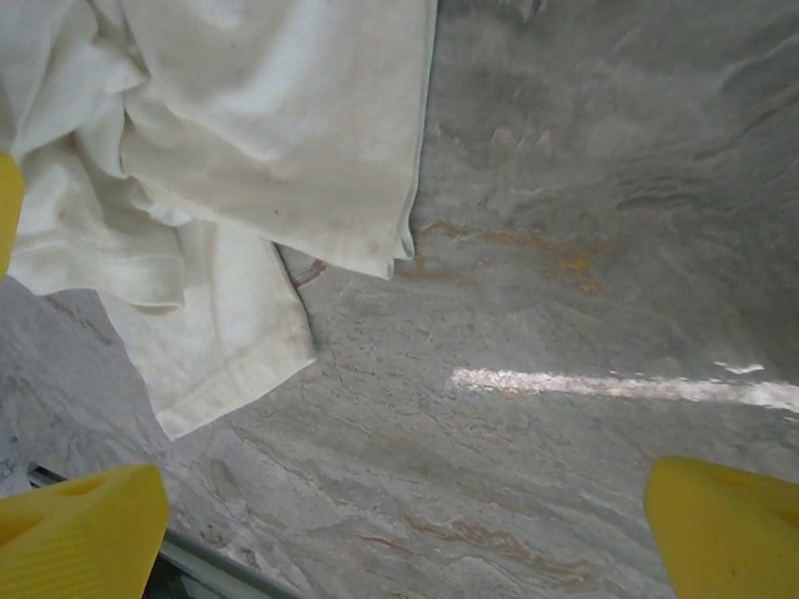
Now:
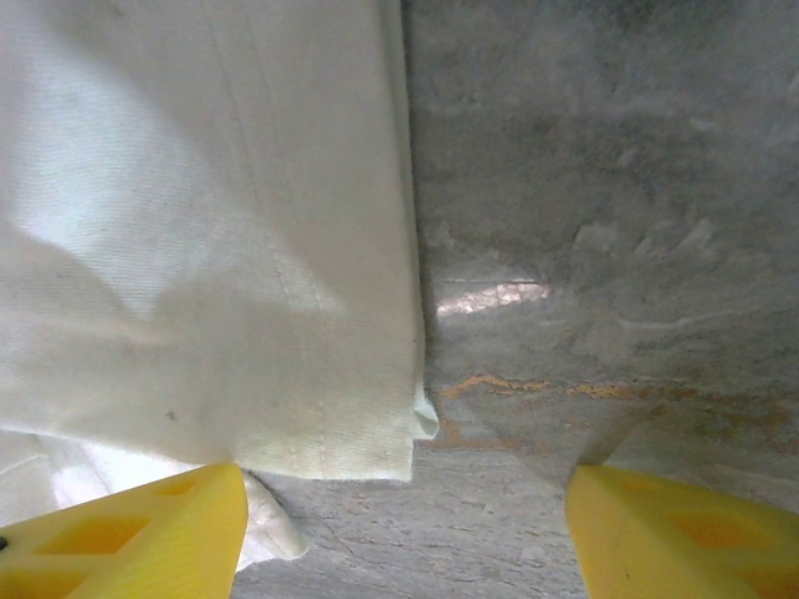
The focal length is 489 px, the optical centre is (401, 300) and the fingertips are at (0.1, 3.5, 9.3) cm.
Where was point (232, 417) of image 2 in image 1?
[307, 216]
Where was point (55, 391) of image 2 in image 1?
[223, 189]
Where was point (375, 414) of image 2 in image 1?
[378, 220]
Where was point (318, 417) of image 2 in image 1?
[350, 220]
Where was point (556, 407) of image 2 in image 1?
[475, 248]
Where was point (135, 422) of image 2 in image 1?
[257, 213]
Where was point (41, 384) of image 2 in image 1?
[217, 183]
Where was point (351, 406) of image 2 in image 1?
[367, 214]
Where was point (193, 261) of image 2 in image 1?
[318, 127]
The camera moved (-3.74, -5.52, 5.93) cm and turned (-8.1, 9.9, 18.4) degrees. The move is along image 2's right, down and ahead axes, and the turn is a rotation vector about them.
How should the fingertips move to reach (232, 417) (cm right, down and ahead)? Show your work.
Match in image 1: (307, 216)
Lens distortion: small
With the camera's turn undone = (307, 216) rotated by (8.1, -9.9, -18.4) degrees = (176, 189)
Parallax in y = 189 − 417 = -228 px
Pixels from centre = 189 − 300 = -111 px
Depth = (focal length × move down − pixels from centre × move ahead) ÷ parallax = (489 × (-5.52) − (-111) × 5.93) ÷ (-228) = (-2699.28 − (-658.23)) ÷ (-228) = -2041.05 ÷ (-228) = 9.0 cm
Right of the camera = (x − centre x) × depth ÷ focal length = (232 − 401) × 9.0 ÷ 489 = -3.1 cm
Down from the camera = (y − centre y) × depth ÷ focal length = (417 − 300) × 9.0 ÷ 489 = 2.2 cm
Offset = (right, down, depth) − fingertips = (-3.1, 2.2, 9.0) − (0.1, 3.5, 9.3) = (-3.2, -1.3, -0.3) cm
Between the fingers? maybe
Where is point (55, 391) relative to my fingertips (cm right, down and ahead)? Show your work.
Match in image 1: (223, 189)
Lens distortion: small
With the camera's turn undone = (223, 189) rotated by (8.1, -9.9, -18.4) degrees = (70, 187)
Parallax in y = 187 − 391 = -204 px
Pixels from centre = 187 − 300 = -113 px
Depth = (focal length × move down − pixels from centre × move ahead) ÷ parallax = (489 × (-5.52) − (-113) × 5.93) ÷ (-204) = (-2699.28 − (-670.09)) ÷ (-204) = -2029.19 ÷ (-204) = 9.9 cm
Right of the camera = (x − centre x) × depth ÷ focal length = (55 − 401) × 9.9 ÷ 489 = -7.0 cm
Down from the camera = (y − centre y) × depth ÷ focal length = (391 − 300) × 9.9 ÷ 489 = 1.8 cm
Offset = (right, down, depth) − fingertips = (-7.0, 1.8, 9.9) − (0.1, 3.5, 9.3) = (-7.1, -1.7, 0.6) cm
Between the fingers? no
